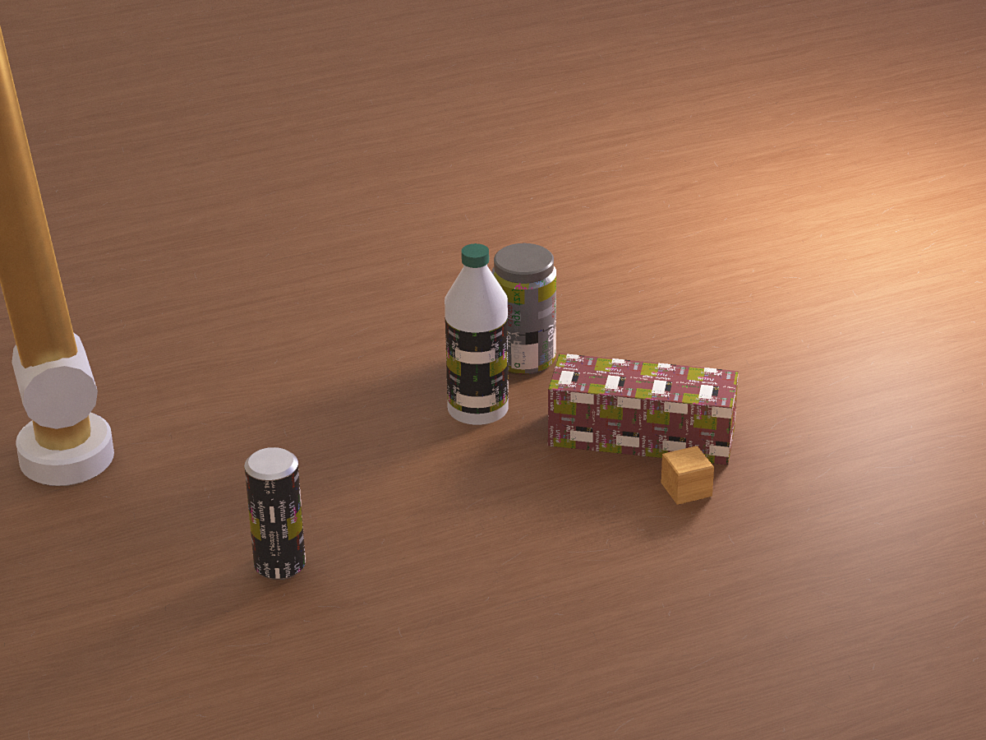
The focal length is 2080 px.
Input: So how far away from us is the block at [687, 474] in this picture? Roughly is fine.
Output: approximately 2.2 m
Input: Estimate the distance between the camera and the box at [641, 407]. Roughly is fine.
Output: approximately 2.3 m
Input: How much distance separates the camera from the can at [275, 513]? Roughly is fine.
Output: approximately 2.1 m
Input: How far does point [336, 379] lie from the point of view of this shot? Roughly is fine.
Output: approximately 2.4 m
